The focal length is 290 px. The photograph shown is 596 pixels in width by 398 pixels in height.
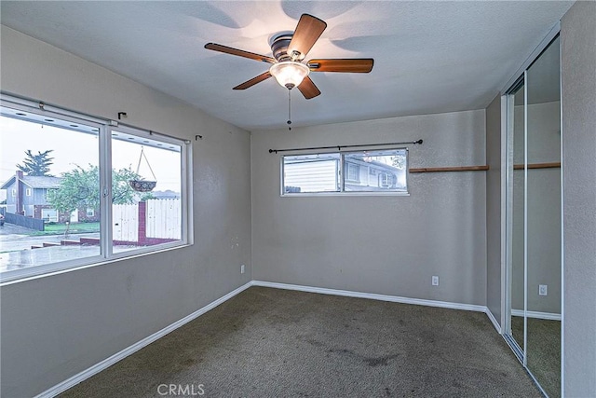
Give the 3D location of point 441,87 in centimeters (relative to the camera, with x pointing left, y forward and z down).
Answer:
(-138, 278, -107)

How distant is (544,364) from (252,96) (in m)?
3.28

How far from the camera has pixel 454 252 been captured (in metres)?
3.59

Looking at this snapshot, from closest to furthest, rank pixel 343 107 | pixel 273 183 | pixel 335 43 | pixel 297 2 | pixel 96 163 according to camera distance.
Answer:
pixel 297 2 → pixel 335 43 → pixel 96 163 → pixel 343 107 → pixel 273 183

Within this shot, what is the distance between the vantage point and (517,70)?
2385mm

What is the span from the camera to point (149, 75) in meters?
2.50

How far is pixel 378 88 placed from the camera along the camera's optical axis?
9.19 ft

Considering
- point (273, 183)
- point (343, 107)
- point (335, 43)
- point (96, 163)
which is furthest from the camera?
point (273, 183)

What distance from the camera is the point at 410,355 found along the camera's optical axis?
2516 mm

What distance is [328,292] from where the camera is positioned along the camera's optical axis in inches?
165

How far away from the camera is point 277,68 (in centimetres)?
172

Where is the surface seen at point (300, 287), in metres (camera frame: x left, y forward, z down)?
(-0.03, 4.35, 1.33)

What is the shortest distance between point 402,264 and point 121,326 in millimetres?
3184

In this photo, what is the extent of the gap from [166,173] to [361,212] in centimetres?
250

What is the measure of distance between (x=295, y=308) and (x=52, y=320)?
2369 mm

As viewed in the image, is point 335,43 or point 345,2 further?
point 335,43

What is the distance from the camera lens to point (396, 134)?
12.5ft

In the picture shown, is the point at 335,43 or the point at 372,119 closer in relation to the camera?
the point at 335,43

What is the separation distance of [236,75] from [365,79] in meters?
1.14

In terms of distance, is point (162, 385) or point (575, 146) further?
point (162, 385)

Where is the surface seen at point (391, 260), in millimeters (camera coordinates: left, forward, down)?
(-1243, 3854, 816)

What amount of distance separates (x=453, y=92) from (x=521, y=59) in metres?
0.72

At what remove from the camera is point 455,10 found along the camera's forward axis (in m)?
1.65
